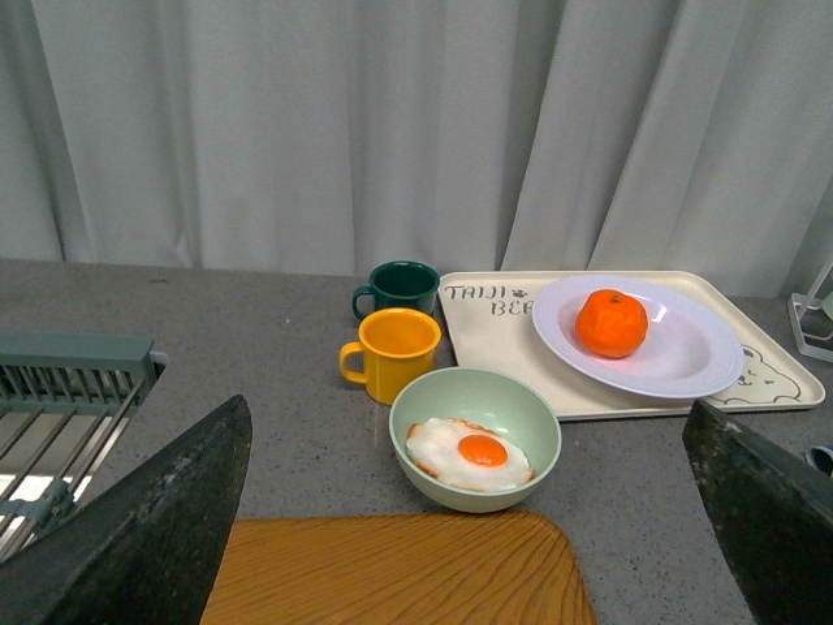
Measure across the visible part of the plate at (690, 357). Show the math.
Physical span ≈ 22.6 cm
Opposite edges: (535, 302), (740, 370)
Span in pixels = sqrt((740 - 535)^2 + (370 - 302)^2) = 216 px
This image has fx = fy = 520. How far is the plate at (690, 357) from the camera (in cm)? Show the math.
Distance from the camera = focal length * physical span / span in pixels = 520 * 22.6 / 216 = 54.4 cm
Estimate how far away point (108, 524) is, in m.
0.065
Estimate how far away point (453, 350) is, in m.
0.572
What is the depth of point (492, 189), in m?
0.633
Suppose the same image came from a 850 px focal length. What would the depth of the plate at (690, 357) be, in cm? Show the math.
Distance from the camera = focal length * physical span / span in pixels = 850 * 22.6 / 216 = 88.9 cm
